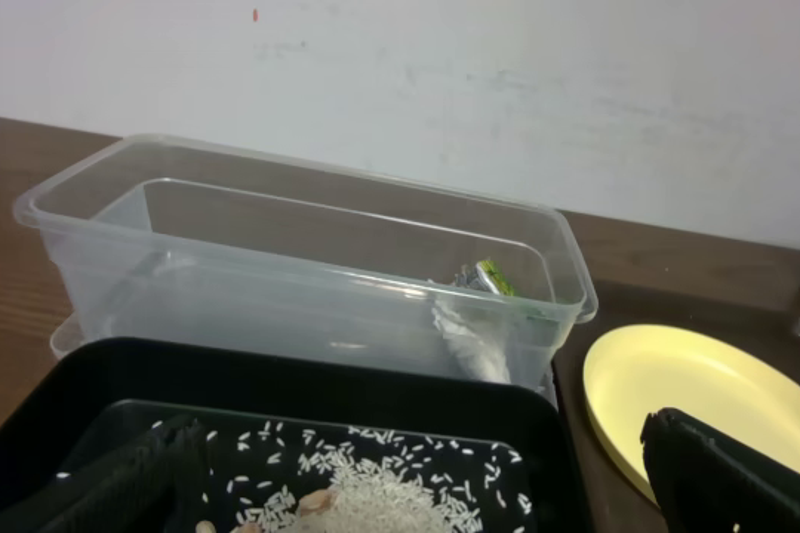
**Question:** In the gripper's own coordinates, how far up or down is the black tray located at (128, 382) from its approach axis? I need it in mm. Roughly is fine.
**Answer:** Down: 104 mm

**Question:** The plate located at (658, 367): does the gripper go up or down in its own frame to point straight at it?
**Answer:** Down

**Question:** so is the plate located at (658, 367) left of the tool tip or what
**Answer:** No

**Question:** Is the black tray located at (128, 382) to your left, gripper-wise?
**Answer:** Yes

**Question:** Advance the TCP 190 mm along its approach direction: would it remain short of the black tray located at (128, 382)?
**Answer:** No

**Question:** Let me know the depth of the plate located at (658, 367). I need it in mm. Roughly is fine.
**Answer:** 375 mm

